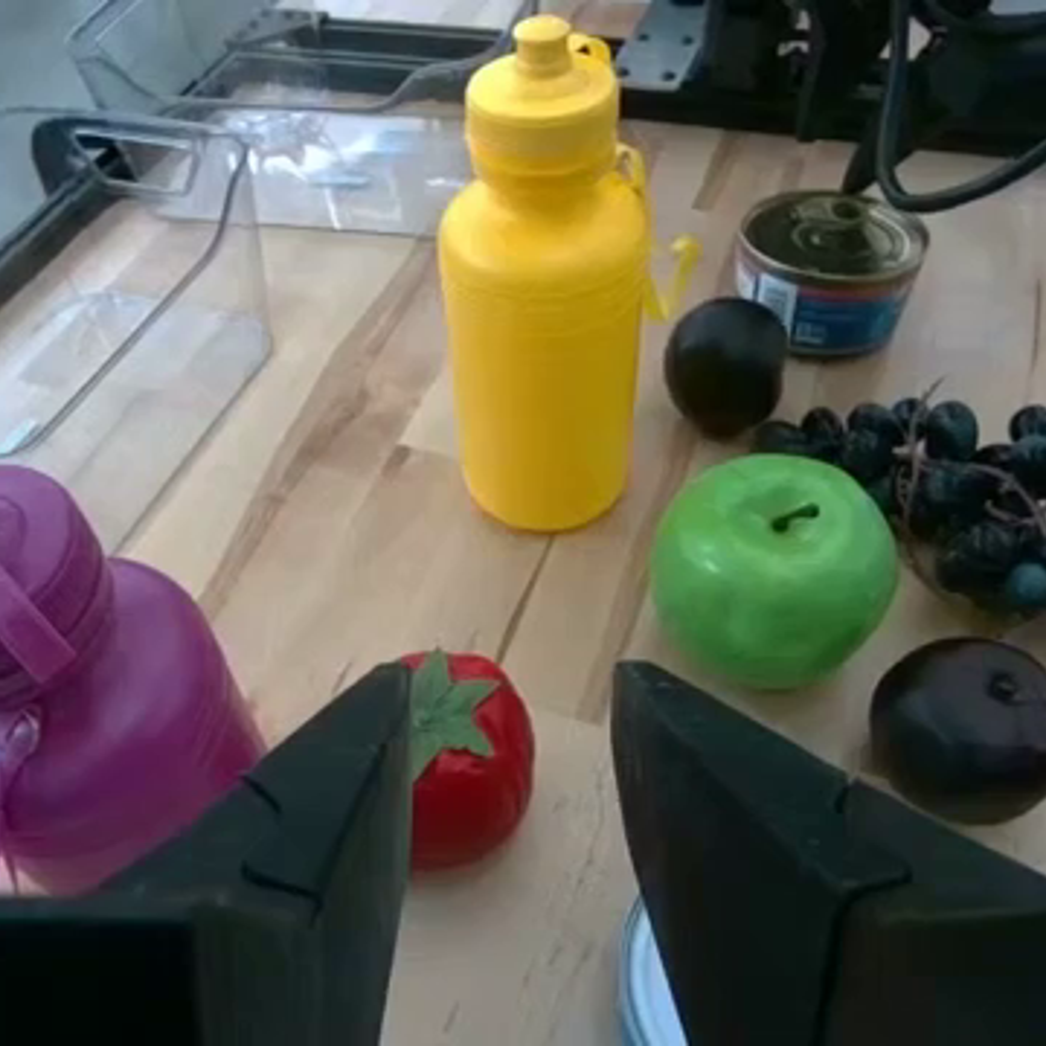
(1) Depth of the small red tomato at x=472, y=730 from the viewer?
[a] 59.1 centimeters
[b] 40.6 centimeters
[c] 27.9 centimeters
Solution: c
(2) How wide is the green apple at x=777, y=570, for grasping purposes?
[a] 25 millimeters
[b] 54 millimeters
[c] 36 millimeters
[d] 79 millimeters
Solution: d
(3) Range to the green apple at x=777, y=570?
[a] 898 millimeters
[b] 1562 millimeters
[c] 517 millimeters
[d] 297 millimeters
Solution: d
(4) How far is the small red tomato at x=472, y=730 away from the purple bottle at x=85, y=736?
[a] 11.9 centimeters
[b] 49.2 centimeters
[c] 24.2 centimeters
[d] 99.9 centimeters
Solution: a
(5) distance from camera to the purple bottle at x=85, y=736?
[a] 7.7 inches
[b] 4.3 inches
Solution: a
